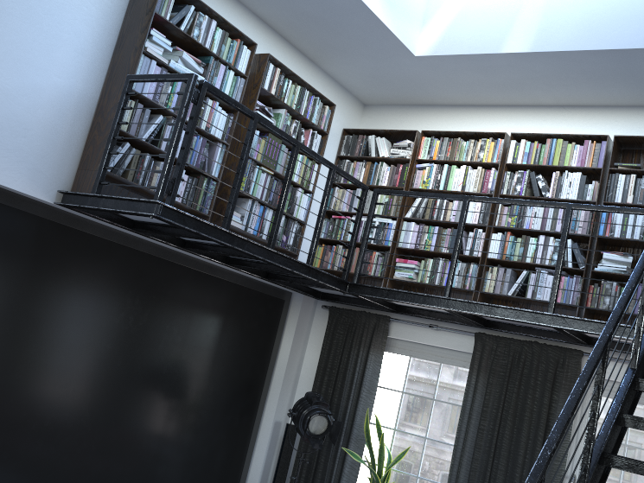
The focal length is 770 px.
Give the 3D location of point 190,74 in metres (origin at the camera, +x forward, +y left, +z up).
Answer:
(4.77, 0.81, 1.03)

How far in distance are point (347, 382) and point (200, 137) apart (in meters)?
2.71

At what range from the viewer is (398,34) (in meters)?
6.26

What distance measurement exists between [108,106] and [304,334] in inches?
126

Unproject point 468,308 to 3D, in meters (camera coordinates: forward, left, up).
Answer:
(5.76, -1.11, -0.50)

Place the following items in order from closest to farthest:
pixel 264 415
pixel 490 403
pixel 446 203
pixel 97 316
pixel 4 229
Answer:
pixel 4 229 → pixel 97 316 → pixel 490 403 → pixel 446 203 → pixel 264 415

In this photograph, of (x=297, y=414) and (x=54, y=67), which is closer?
(x=54, y=67)

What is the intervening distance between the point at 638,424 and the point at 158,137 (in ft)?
12.2

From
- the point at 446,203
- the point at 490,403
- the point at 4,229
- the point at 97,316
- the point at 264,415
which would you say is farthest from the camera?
the point at 264,415

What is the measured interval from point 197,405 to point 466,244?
270cm

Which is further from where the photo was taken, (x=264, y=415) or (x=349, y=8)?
(x=264, y=415)

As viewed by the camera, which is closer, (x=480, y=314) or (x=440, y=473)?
(x=480, y=314)

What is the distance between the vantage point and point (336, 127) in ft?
25.0

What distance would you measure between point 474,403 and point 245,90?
321 cm

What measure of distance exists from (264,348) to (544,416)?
2.64m

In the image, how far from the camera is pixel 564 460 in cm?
592

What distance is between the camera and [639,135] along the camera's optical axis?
6.31m

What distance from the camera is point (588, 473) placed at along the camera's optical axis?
291 centimetres

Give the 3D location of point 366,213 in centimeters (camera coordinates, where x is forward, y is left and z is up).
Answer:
(728, -42, 26)

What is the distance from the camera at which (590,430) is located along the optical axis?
293cm

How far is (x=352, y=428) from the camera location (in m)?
6.99

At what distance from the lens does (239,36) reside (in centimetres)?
606

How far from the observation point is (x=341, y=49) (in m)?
6.76
